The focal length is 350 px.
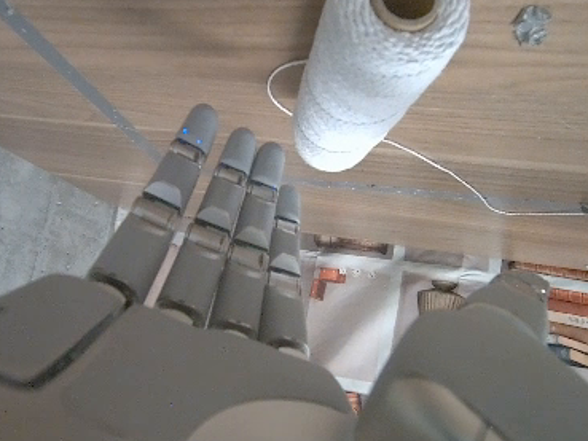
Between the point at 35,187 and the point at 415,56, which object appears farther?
the point at 35,187

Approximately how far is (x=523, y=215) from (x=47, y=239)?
626 millimetres

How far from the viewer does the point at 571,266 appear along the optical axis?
587mm

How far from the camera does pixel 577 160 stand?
275 millimetres

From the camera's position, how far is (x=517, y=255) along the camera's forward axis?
567 millimetres

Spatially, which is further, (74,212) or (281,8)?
(74,212)

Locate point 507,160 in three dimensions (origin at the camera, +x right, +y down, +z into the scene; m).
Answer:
(0.156, -0.040, 0.287)

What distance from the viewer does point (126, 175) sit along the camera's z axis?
0.45m

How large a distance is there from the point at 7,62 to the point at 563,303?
748 mm

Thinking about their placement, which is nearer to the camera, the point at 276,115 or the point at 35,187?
the point at 276,115

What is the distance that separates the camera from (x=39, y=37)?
8.18 inches

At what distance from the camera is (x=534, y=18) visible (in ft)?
0.54

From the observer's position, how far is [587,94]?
20.8 cm

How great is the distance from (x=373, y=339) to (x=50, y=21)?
1.885 ft

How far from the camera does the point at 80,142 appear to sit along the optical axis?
1.196 ft

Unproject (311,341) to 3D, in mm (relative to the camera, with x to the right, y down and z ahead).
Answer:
(28, 199, 620)

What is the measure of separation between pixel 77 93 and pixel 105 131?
2.46 inches
